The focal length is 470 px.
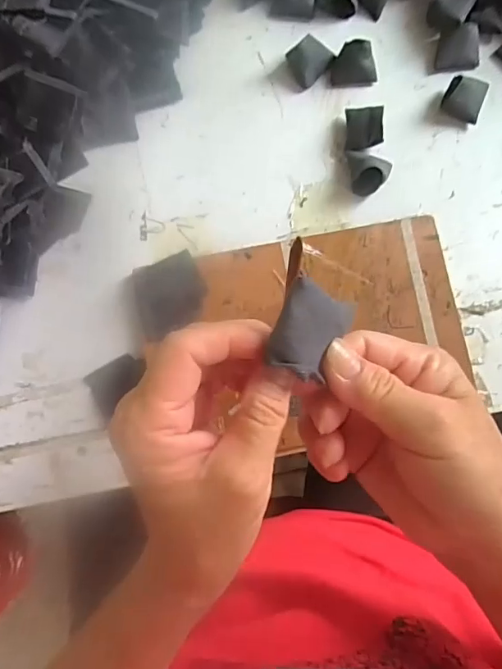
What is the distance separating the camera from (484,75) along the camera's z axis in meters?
0.44

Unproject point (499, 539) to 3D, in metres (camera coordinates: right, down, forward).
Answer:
(0.098, 0.081, 0.186)

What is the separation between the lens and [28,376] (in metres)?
0.42

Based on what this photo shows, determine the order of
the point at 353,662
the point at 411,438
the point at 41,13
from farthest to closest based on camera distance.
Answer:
the point at 41,13 > the point at 353,662 > the point at 411,438

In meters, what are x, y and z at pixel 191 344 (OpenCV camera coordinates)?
(-0.022, 0.004, 0.173)

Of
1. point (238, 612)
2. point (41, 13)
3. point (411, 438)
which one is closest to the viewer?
point (411, 438)

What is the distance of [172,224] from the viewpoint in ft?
1.43

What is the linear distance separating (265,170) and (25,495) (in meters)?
0.36

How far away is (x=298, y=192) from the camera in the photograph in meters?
0.44

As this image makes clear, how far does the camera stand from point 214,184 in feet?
1.44

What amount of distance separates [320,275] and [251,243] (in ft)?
0.23

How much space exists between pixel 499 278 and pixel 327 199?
0.558 ft

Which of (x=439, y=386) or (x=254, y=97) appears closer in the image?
(x=439, y=386)

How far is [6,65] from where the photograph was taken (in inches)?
16.26

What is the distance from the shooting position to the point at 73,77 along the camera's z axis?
422mm

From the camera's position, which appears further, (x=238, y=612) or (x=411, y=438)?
(x=238, y=612)

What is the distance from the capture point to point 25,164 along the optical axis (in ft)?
1.37

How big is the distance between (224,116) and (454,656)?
44.5cm

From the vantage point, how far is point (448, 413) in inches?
7.40

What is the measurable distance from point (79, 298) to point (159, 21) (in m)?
0.26

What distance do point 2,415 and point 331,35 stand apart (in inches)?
18.66

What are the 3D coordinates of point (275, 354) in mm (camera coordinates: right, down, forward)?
(9, 8, 175)
